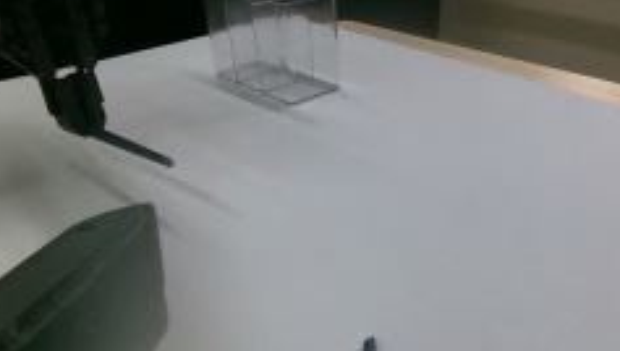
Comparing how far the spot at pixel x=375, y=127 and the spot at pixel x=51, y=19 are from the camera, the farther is the spot at pixel x=375, y=127.
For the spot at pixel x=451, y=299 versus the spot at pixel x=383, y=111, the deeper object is the spot at pixel x=383, y=111.
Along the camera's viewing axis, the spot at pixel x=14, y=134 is 49 centimetres out.
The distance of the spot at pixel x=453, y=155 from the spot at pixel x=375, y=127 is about 8 centimetres.
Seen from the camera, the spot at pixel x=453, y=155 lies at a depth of 39 centimetres.
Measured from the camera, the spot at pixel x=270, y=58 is 49 centimetres away.
